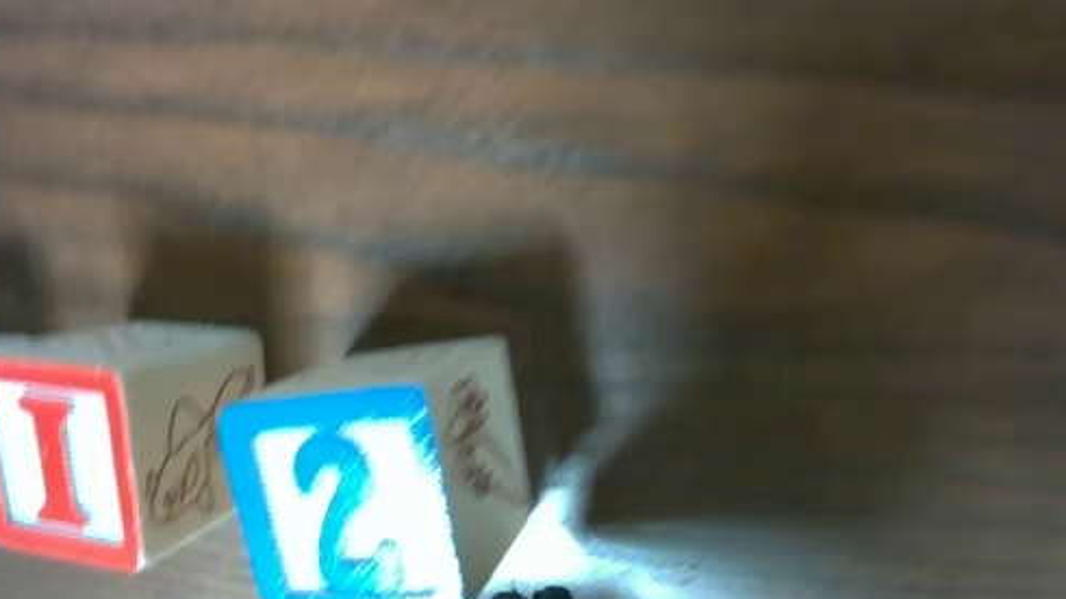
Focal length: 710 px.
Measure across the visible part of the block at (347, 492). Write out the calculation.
True size: about 4.0 cm
Opposite edges: (236, 509), (524, 466)
Apparent size = sqrt((524 - 236)^2 + (509 - 466)^2) = 291 px
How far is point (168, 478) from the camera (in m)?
0.100
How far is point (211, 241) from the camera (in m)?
0.117
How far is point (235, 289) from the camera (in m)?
0.118
